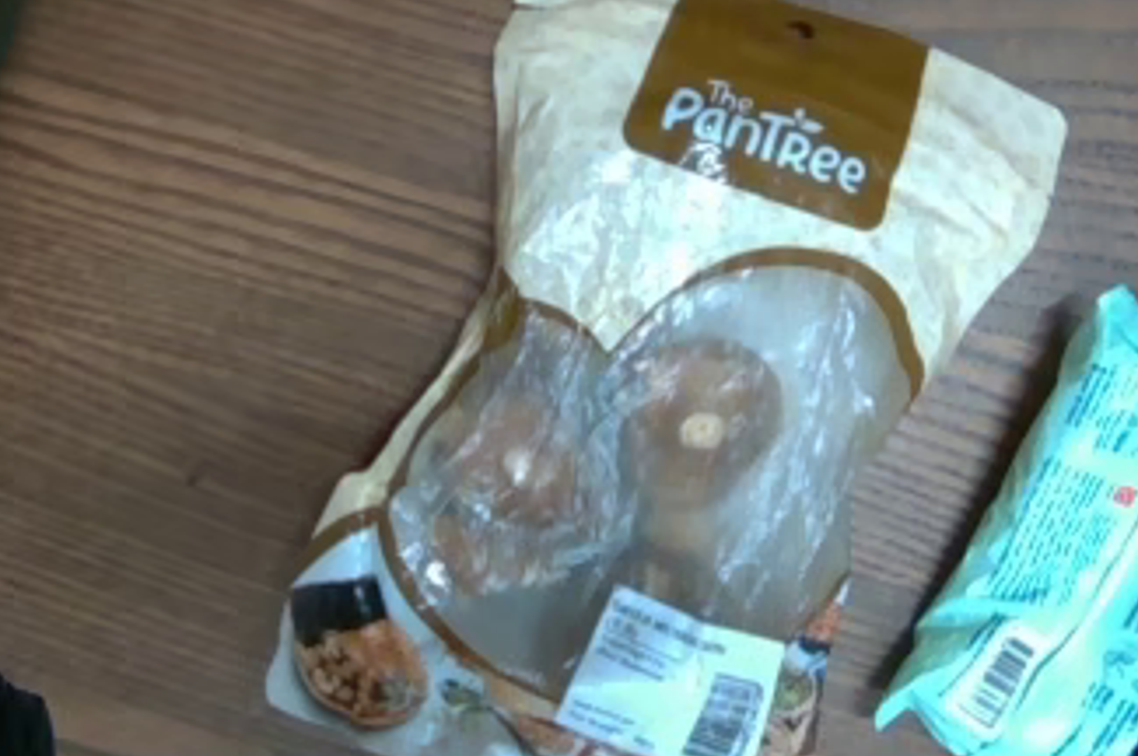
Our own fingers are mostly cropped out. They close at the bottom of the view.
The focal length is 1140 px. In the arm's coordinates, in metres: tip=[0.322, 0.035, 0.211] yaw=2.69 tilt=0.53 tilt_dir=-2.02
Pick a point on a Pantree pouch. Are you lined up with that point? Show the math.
Pantree pouch: pixel (663, 453)
Going straight down, the gripper lands at: (576, 529)
Gap right in the image ≈ 0.021 m
Gap up in the image ≈ 0.018 m
Image right, in the arm's axes = (cos(yaw), sin(yaw)) = (cos(2.69), sin(2.69)) = (-0.900, 0.436)
Image up, in the arm's axes = (-sin(yaw), cos(yaw)) = (-0.436, -0.900)
Move = gap right × image right + gap up × image up = 0.021 × (-0.900, 0.436) + 0.018 × (-0.436, -0.900) = (-0.027, -0.007) m
New position = tip + move = (0.322, 0.035) + (-0.027, -0.007) = (0.295, 0.028) m
Length of the move = √((-0.027)² + (-0.007)²) = 0.028 m
Lined up (within 0.02 m)? 0.028 ≥ 0.02, so no
